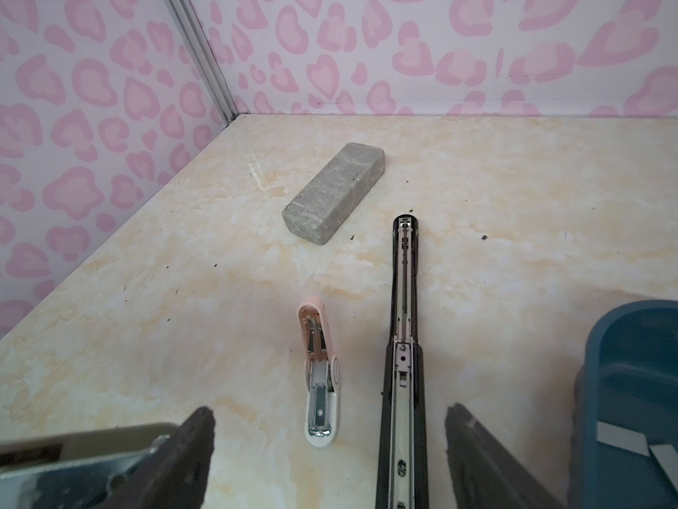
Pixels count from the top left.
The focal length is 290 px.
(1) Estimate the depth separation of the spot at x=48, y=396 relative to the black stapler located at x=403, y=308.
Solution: 54 millimeters
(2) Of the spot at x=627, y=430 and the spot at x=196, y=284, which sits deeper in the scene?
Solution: the spot at x=196, y=284
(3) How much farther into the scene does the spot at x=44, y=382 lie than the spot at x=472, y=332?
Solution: 67 millimeters
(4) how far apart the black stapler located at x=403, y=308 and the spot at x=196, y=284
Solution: 272 millimeters
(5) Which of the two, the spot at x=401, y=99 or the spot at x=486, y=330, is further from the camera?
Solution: the spot at x=401, y=99
